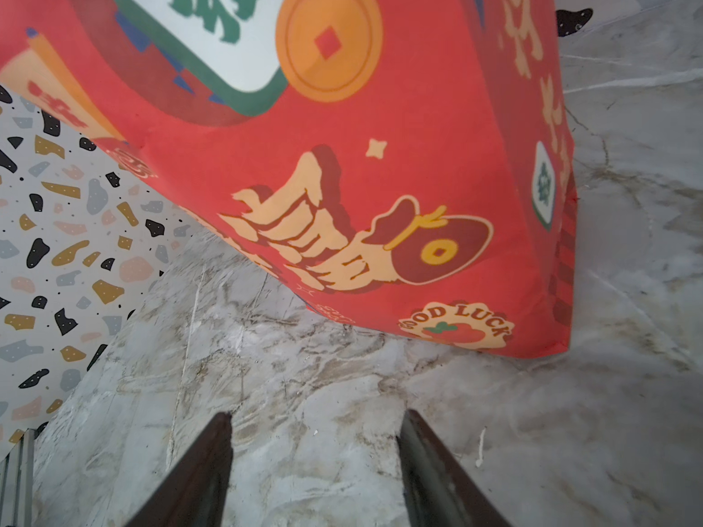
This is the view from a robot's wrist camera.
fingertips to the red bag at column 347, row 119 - Right by 0.01 meters; up by 0.08 meters; forward by 0.03 meters
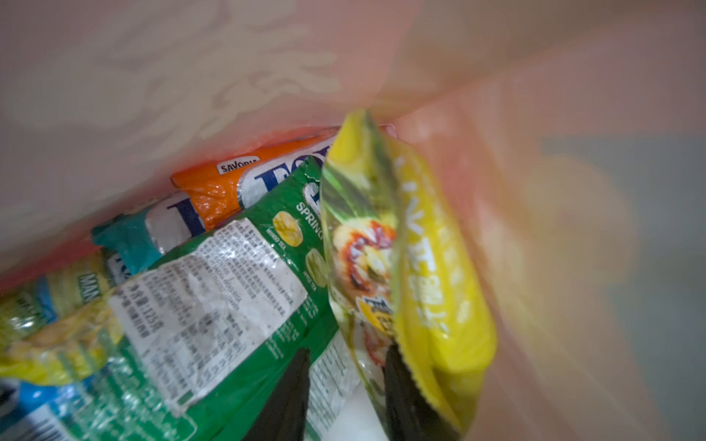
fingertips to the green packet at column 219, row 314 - Left by 0.06 meters; up by 0.00 meters; forward by 0.02 meters
